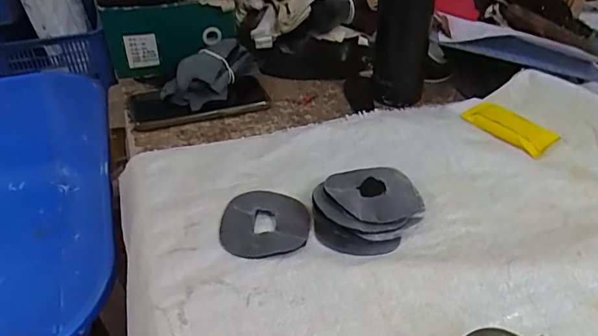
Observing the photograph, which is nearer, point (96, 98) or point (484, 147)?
point (484, 147)

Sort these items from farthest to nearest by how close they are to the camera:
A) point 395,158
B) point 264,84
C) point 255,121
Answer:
point 264,84 → point 255,121 → point 395,158

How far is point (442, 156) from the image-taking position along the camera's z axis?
0.511m

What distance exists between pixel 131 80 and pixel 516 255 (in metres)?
0.508

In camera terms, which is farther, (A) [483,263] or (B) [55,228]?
(B) [55,228]

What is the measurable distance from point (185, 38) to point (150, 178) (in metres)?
0.254

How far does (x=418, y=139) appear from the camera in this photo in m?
0.531

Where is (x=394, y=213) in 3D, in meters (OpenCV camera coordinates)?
(0.083, 0.039, 0.413)

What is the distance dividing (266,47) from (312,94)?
136 mm

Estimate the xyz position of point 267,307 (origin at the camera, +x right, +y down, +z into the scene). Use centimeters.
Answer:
(-2.4, 10.4, 35.5)

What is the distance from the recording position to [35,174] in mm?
851

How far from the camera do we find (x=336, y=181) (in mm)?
446

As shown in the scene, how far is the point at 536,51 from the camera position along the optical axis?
0.641m

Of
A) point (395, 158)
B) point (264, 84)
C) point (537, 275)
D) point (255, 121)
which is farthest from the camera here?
point (264, 84)

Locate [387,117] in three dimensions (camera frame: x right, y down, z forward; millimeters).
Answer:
(105, -61, 566)

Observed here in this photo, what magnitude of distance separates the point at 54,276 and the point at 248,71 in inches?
16.50

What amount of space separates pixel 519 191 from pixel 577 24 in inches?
16.79

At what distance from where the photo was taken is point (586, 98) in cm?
54.5

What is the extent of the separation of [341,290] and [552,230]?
0.203 m

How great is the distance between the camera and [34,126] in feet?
2.797

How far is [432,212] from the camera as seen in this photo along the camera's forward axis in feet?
1.455

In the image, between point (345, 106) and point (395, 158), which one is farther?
point (345, 106)

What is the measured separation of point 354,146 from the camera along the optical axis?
531 mm
